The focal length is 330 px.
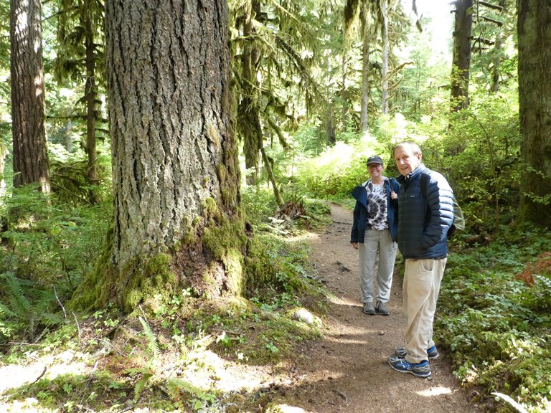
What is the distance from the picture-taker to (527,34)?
273 inches

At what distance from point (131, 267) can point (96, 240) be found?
1.41m

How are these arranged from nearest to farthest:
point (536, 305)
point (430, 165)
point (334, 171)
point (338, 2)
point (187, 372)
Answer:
point (187, 372)
point (536, 305)
point (430, 165)
point (338, 2)
point (334, 171)

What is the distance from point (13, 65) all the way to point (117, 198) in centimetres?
573

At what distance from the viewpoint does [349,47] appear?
1126 centimetres

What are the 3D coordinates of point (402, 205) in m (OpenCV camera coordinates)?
(1.26, -0.01, 3.30)

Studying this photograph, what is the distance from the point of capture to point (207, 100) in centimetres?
356

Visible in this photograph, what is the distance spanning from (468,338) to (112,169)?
13.7 ft

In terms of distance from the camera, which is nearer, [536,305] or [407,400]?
[407,400]

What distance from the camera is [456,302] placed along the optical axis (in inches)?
181

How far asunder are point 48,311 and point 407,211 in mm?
3772

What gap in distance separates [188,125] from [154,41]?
850 millimetres

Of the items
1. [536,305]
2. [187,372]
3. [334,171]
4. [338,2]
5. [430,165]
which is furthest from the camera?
[334,171]

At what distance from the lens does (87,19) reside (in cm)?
846

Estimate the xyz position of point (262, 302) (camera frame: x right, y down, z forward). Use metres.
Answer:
(-0.15, 1.14, 3.93)

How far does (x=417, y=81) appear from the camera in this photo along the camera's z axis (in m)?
26.9

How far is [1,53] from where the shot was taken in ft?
29.7

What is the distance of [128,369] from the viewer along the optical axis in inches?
98.6

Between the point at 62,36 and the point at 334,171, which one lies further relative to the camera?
the point at 334,171

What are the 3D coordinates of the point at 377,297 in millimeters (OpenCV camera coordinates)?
(1516, 1356, 4984)

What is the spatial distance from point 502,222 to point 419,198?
582cm

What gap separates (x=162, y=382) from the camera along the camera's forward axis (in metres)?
2.53

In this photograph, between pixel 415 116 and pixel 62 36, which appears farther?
pixel 415 116
